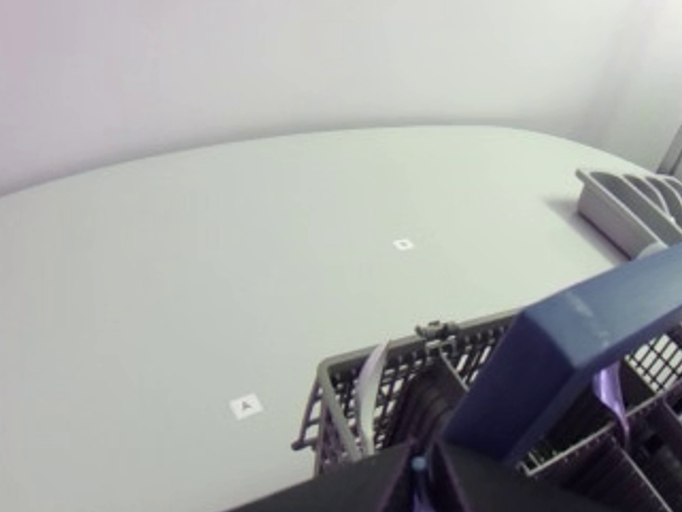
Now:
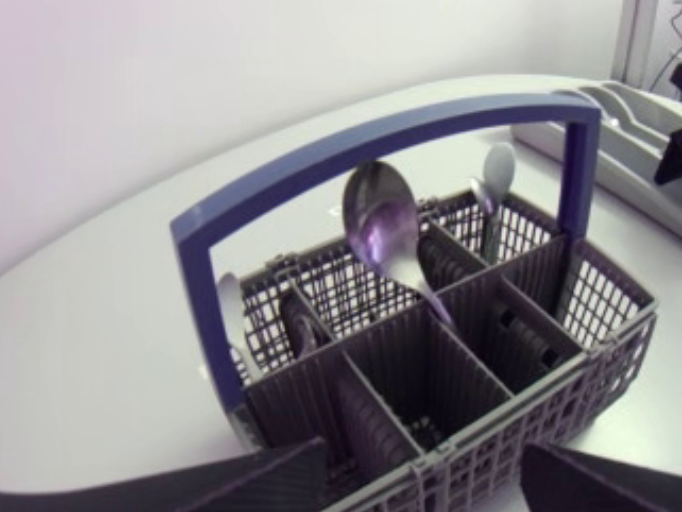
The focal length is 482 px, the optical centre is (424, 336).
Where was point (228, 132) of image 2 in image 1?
[282, 114]
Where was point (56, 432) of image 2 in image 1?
[25, 433]
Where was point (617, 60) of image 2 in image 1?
[670, 153]
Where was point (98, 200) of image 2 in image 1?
[120, 145]
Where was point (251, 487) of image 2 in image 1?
on the gripper
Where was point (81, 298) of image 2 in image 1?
[80, 259]
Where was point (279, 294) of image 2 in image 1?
[421, 368]
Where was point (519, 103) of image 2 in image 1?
out of view
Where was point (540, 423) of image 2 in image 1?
out of view
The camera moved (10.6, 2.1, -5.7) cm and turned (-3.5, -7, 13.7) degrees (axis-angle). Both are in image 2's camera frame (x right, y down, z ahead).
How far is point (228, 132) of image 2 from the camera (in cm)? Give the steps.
Same point in image 1: (282, 114)
Lens distortion: too large to triangulate
Estimated depth ≈ 62.7 cm
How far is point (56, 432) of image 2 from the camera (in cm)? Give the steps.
Same point in image 1: (25, 433)
Lens distortion: too large to triangulate
Estimated depth ≈ 31.3 cm
